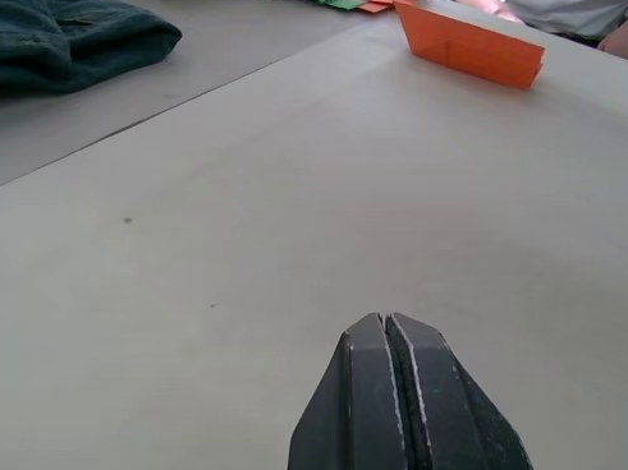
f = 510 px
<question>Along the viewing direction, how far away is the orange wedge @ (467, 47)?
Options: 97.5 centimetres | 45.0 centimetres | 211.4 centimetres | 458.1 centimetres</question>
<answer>45.0 centimetres</answer>
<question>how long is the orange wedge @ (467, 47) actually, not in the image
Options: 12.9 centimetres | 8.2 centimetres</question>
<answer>12.9 centimetres</answer>
